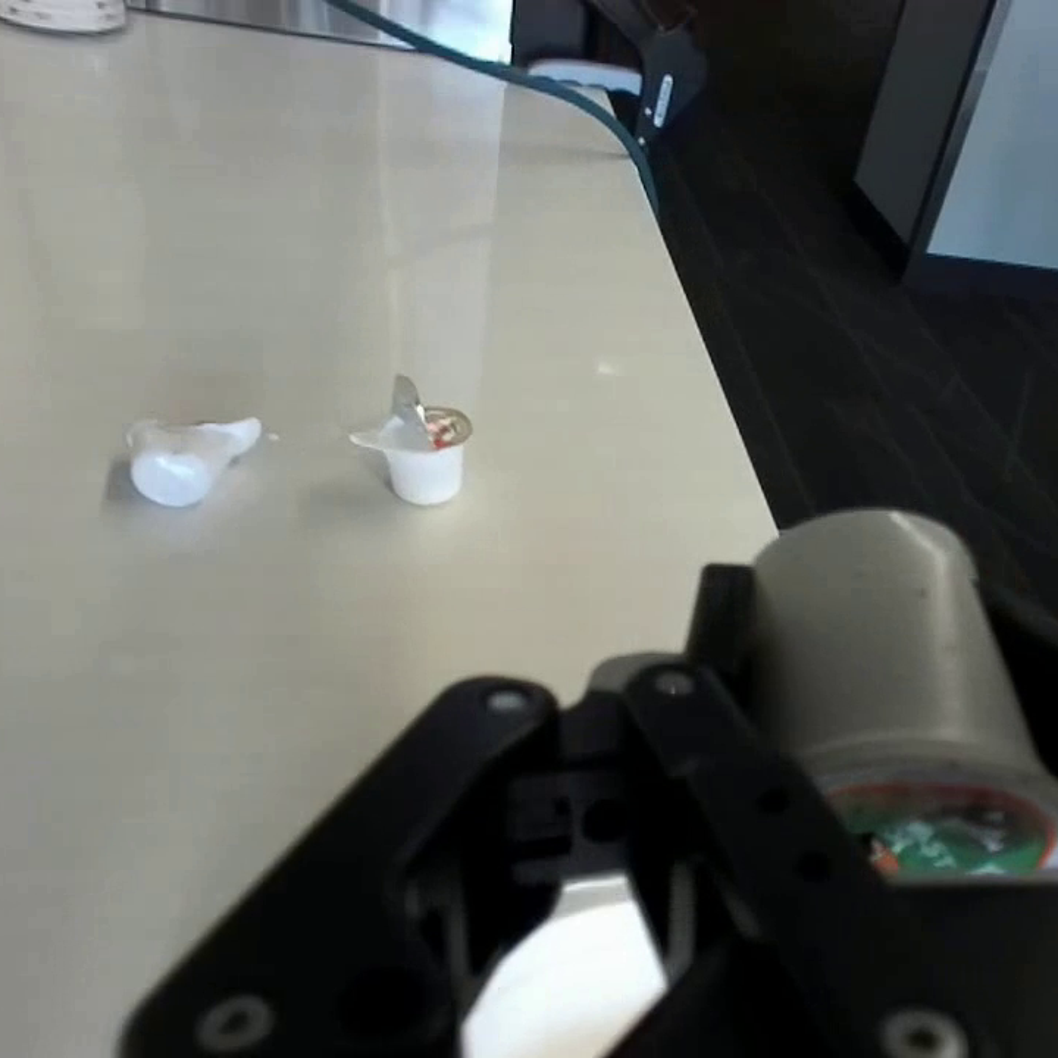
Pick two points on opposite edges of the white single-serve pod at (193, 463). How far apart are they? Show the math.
True size ≈ 3.0 cm
Edges: (193, 425), (195, 503)
Size in pixels = √((195 - 193)² + (503 - 425)²) = 78 px
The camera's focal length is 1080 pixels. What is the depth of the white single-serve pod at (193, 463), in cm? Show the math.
Distance = focal length × true size / size in pixels = 1080 × 3.0 / 78 = 41.5 cm
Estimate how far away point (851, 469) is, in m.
2.087
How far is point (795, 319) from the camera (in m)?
2.564
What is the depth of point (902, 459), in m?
2.153
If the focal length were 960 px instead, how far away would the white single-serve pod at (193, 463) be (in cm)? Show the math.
Distance = focal length × true size / size in pixels = 960 × 3.0 / 78 = 36.9 cm
